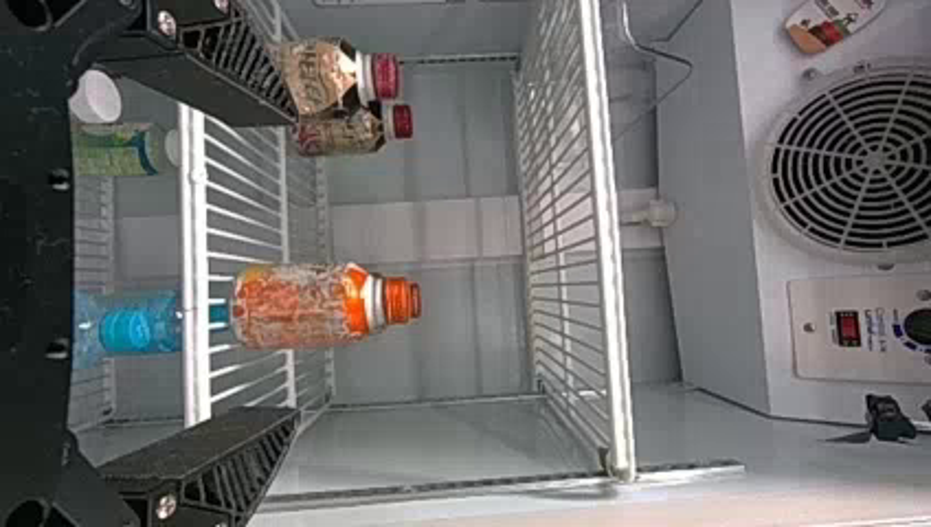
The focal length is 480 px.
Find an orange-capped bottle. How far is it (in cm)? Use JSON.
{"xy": [306, 306], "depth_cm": 34.9}
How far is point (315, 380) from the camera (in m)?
0.64
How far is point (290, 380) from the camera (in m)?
0.47
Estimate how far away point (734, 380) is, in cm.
52.7
